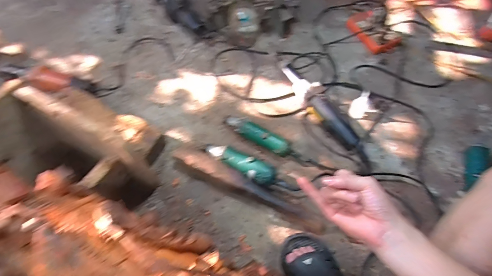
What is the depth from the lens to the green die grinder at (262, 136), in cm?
74.4
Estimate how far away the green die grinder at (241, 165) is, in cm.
70.3
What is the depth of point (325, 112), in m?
0.770
